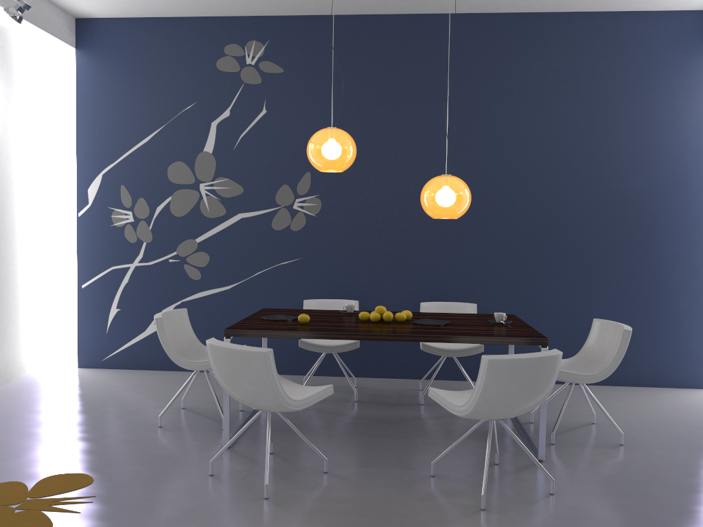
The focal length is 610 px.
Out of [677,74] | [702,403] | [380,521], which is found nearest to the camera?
[380,521]

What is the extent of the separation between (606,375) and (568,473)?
80 cm

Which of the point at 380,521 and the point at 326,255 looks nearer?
the point at 380,521

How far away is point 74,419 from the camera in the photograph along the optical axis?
14.8 ft

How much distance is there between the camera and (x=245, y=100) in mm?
5932

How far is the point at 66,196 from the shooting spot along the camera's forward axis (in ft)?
21.1

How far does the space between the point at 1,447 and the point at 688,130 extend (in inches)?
241

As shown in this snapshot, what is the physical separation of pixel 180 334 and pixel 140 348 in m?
1.70

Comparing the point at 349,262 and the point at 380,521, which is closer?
the point at 380,521

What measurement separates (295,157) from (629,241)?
326 cm

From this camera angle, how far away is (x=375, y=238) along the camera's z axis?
590 cm

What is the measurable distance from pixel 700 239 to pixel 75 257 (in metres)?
6.22

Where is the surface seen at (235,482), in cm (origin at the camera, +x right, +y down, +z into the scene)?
(-66, 123, 344)

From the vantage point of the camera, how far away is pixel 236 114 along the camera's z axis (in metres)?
5.94

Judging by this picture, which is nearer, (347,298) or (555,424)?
(555,424)

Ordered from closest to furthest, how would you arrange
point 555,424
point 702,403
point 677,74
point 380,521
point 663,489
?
point 380,521 → point 663,489 → point 555,424 → point 702,403 → point 677,74

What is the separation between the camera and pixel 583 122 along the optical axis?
5691mm

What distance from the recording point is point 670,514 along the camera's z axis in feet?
10.2

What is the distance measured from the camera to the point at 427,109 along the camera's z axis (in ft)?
19.0

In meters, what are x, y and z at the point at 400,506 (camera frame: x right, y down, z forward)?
(0.26, 1.26, 3.16)

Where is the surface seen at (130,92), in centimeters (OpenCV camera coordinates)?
(-218, -169, 602)

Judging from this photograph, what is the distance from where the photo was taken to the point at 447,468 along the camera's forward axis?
3687mm

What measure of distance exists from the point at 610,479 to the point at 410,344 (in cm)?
259
